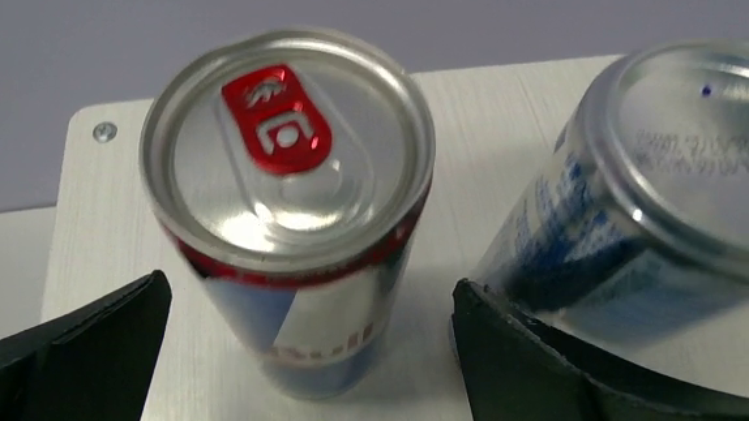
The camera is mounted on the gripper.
i need the depth for the silver can at (625, 237)
Measure in metres. Leave out the unit.

0.090

How much do the fingers need to go left or right to get in line with the silver can at (625, 237) (metres)? Leave out the unit. Use signs: + is right.

0.059

